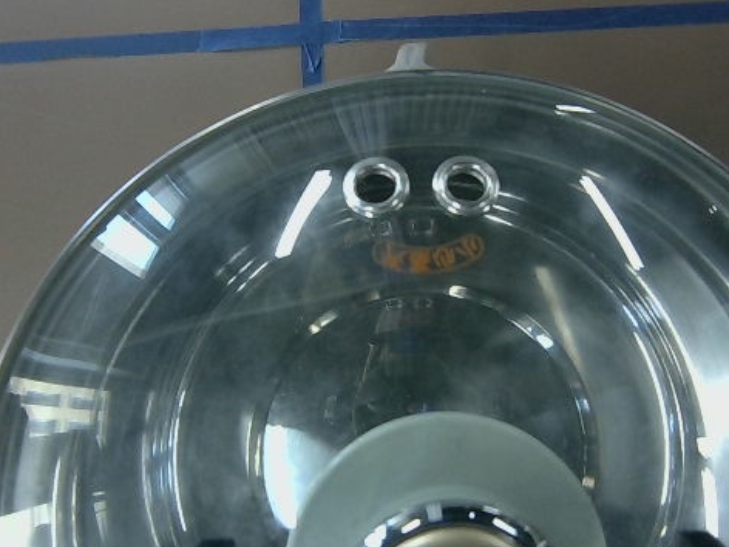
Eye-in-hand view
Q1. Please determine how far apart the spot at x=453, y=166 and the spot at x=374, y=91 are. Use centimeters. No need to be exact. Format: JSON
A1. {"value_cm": 3}

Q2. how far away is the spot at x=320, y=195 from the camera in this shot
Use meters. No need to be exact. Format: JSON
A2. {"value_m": 0.21}

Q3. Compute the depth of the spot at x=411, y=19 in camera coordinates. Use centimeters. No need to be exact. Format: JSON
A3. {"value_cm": 32}

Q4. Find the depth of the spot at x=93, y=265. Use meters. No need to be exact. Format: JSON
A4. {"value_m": 0.19}

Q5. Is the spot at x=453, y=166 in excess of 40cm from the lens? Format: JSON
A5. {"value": false}

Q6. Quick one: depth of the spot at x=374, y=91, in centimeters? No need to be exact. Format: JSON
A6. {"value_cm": 19}

